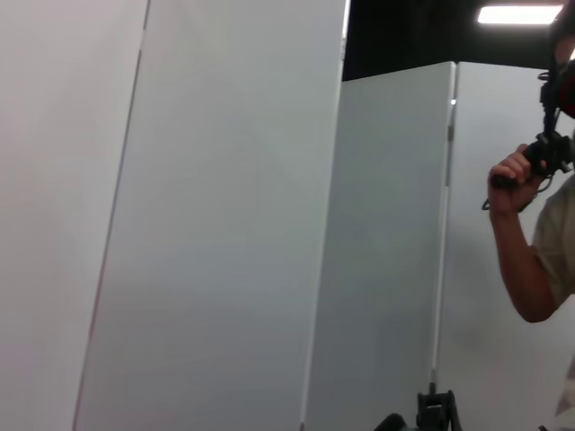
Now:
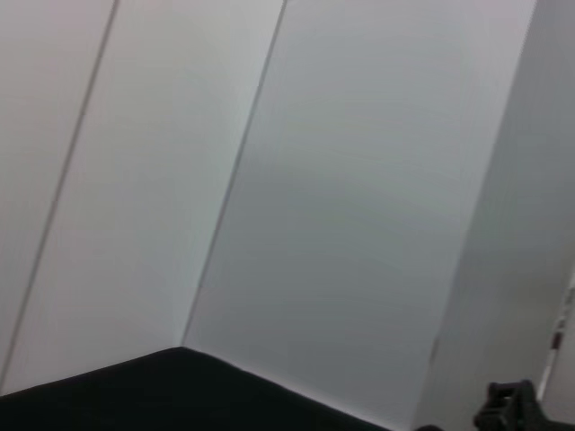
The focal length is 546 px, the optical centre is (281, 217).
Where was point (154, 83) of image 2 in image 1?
out of view
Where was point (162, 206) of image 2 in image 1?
[17, 362]
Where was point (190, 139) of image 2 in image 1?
[38, 292]
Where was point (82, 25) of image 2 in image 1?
out of view
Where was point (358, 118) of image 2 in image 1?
[202, 237]
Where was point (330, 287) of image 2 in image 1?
[202, 398]
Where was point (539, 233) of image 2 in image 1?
[398, 294]
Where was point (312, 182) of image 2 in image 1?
[170, 302]
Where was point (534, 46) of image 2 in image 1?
[362, 133]
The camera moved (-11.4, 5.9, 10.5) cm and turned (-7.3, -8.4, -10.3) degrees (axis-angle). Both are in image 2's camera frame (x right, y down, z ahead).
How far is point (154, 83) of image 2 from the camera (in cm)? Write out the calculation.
In image 1: out of view, so can't triangulate
Depth ≈ 65.4 cm
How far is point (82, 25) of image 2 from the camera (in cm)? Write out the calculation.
In image 1: out of view, so can't triangulate
Depth ≈ 52.7 cm
